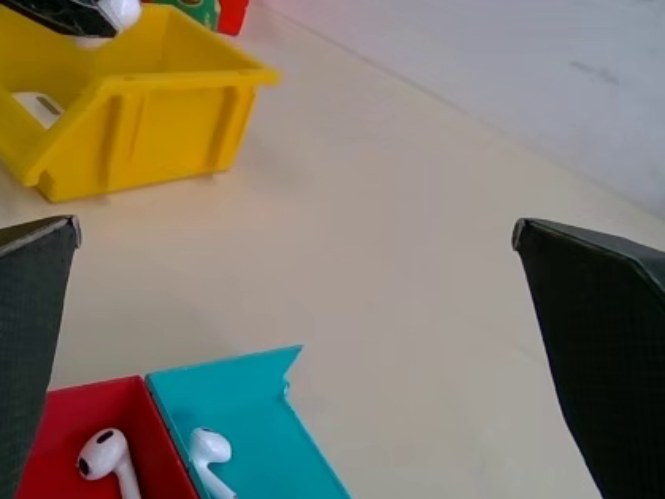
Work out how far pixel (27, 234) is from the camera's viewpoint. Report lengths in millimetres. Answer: 81 millimetres
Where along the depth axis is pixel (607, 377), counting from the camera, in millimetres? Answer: 81 millimetres
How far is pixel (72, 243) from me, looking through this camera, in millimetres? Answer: 97 millimetres
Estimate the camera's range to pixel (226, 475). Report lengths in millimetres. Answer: 256 millimetres
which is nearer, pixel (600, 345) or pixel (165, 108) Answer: pixel (600, 345)
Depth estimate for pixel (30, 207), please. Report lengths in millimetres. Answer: 343 millimetres
